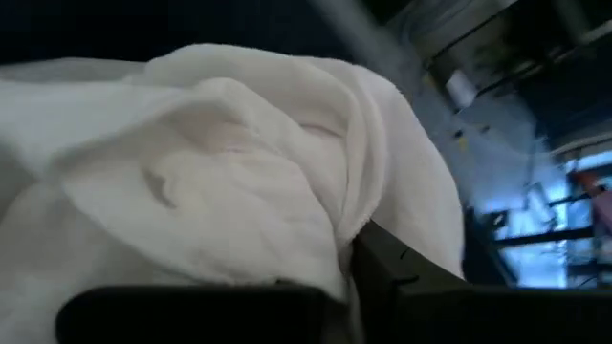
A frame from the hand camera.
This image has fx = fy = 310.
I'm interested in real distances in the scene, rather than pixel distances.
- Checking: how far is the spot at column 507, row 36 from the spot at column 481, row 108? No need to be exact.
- Roughly 0.6 meters.
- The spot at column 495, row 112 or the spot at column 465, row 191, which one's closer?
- the spot at column 465, row 191
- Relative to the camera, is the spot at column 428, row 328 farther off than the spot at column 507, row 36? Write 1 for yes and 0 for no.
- 0
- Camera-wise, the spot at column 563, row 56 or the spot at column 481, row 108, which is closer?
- The spot at column 563, row 56.
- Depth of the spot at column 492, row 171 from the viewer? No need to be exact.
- Close to 2.7 meters.
